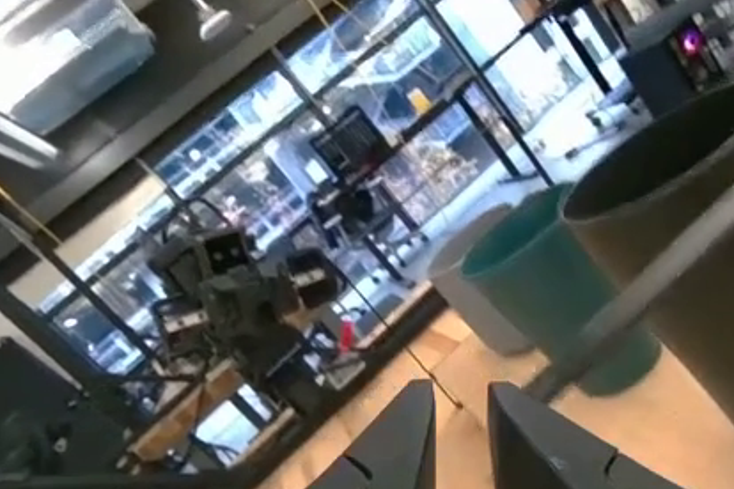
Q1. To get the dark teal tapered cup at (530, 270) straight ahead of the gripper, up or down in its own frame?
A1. down

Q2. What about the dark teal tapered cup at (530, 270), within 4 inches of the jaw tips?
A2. nope

